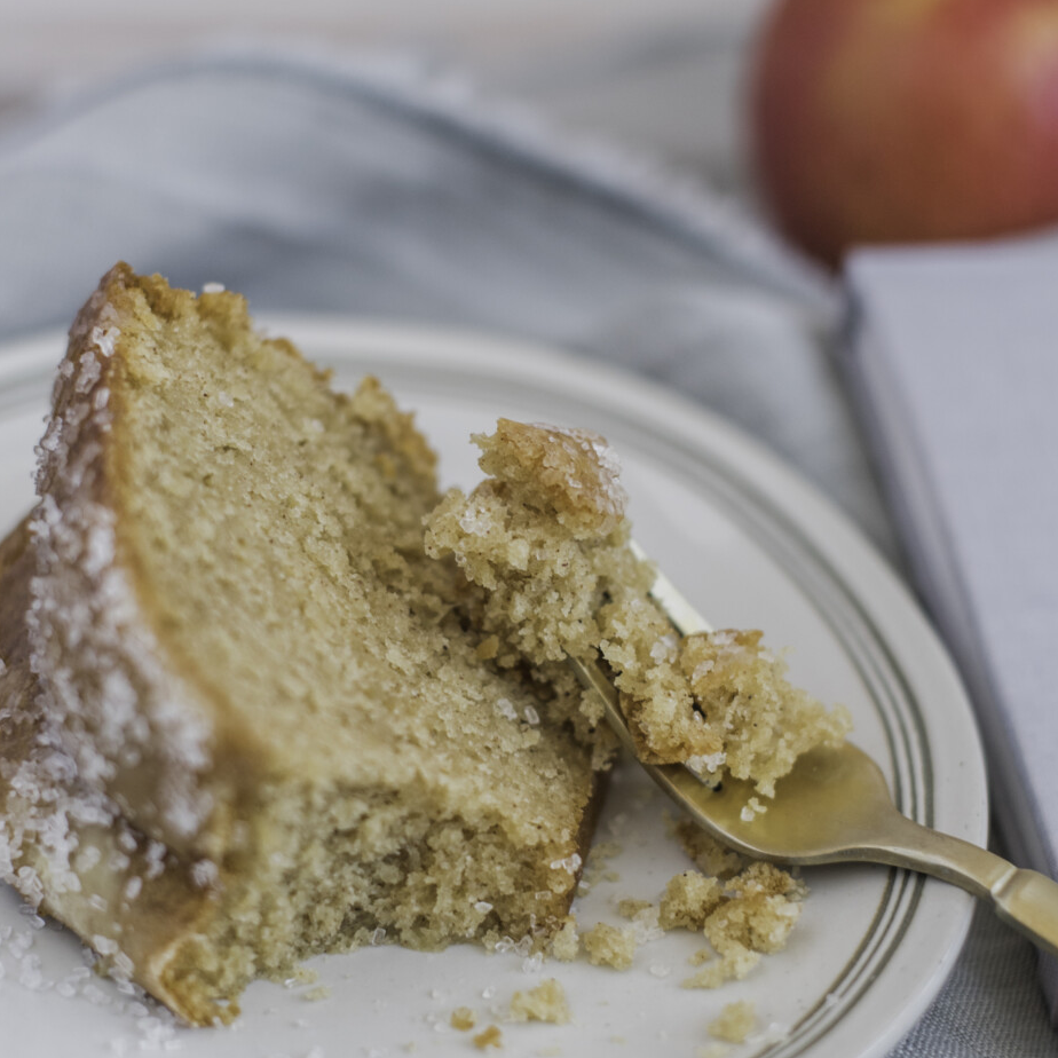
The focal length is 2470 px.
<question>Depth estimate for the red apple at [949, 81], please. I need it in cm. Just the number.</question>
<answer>44</answer>
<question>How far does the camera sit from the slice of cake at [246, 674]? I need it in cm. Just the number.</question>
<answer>30</answer>
